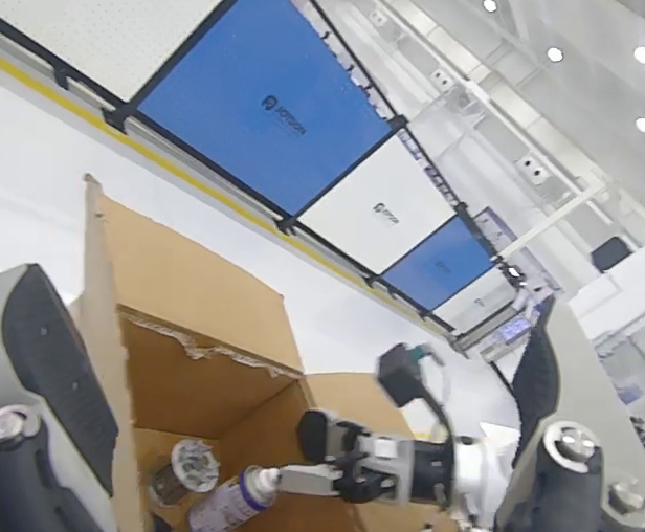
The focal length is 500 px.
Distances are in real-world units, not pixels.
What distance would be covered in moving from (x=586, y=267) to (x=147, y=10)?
24.395ft

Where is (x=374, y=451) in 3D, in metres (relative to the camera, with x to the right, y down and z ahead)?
(0.048, 0.171, 0.458)

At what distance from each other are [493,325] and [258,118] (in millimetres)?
4462

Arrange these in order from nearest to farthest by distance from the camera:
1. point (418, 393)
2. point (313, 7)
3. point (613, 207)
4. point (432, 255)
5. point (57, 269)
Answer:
point (418, 393) → point (57, 269) → point (313, 7) → point (432, 255) → point (613, 207)

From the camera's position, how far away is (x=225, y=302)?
1.804ft

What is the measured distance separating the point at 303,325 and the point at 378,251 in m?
1.61

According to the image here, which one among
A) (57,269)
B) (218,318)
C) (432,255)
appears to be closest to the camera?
(218,318)

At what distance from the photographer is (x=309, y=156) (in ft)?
10.25

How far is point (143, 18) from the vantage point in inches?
84.68

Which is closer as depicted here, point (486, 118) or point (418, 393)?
point (418, 393)

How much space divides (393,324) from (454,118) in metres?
5.45

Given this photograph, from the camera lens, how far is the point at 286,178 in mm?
3186

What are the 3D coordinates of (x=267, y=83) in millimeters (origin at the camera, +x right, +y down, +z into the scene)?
(-288, -964, 2638)

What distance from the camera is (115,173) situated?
83.46 inches

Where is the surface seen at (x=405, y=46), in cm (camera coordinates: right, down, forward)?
(143.7, -380.7, 877.8)

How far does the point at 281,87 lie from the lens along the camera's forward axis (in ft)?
8.85

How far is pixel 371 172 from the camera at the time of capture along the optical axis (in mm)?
3451

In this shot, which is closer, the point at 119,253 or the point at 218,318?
the point at 119,253

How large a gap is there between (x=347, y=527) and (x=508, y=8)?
10.11 meters

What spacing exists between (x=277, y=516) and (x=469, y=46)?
9.79 metres

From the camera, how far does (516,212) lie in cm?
818.5

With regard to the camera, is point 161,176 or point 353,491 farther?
point 161,176

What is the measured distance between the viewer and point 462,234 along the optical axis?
14.599 ft
